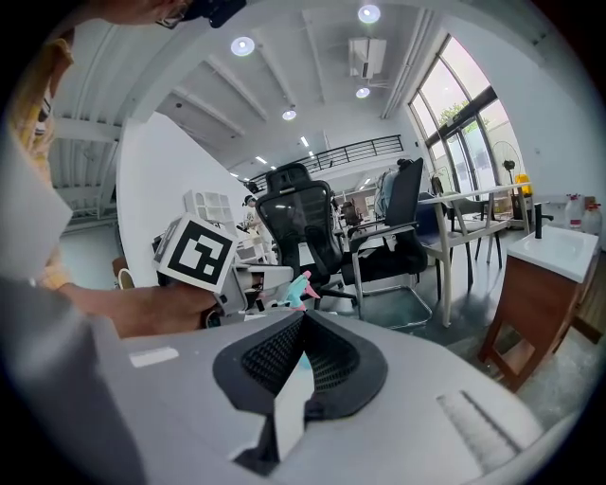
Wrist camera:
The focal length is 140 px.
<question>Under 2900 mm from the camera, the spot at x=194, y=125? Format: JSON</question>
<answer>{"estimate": false}</answer>
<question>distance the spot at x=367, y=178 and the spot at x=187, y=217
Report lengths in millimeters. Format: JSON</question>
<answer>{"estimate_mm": 6319}</answer>
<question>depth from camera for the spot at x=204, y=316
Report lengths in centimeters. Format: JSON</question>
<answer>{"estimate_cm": 13.9}</answer>
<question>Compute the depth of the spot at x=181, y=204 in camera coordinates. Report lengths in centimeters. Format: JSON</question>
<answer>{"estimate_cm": 197.6}</answer>
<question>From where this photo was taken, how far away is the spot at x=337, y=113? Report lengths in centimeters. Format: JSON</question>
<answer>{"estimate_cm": 428.9}</answer>
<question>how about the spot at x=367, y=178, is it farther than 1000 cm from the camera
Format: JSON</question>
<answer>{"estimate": false}</answer>
